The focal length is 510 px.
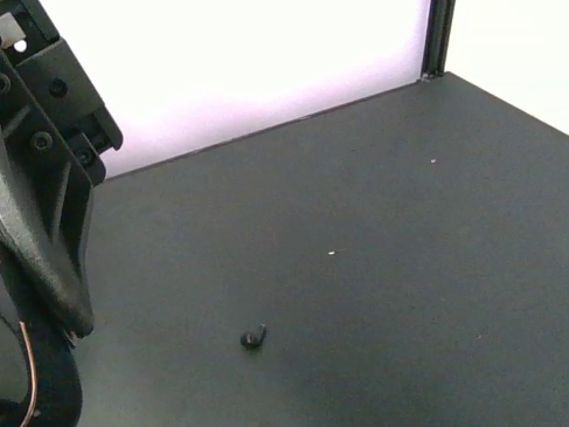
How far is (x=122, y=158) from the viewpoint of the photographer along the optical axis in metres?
0.766

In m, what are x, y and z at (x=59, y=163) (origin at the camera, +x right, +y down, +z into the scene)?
(-0.072, -0.016, 0.154)

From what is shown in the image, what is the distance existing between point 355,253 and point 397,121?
0.297 metres

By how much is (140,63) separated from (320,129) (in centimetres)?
28.6

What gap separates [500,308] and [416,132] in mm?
328

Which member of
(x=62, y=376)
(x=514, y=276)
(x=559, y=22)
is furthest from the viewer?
(x=559, y=22)

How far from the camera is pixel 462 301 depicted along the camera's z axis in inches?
20.83

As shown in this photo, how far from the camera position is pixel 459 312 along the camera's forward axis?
1.702ft

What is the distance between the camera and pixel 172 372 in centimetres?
47.2

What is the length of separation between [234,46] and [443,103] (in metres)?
0.344

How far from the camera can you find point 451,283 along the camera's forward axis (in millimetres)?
547

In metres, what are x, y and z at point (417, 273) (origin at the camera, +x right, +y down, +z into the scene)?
(0.140, 0.063, 0.560)

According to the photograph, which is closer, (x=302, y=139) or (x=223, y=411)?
(x=223, y=411)

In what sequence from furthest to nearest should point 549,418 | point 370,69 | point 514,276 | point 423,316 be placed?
point 370,69
point 514,276
point 423,316
point 549,418

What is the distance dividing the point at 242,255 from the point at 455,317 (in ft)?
0.763

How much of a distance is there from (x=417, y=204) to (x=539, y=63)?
0.309 m

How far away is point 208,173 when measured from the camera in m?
0.712

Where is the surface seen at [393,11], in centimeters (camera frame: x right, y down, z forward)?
(17.7, -33.4, 85.0)

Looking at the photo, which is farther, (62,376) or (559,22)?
(559,22)

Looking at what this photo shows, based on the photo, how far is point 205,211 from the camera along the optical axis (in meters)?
0.649

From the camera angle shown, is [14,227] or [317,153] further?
[317,153]

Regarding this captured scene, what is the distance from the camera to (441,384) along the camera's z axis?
1.510ft

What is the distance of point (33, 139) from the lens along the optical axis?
5.82 inches
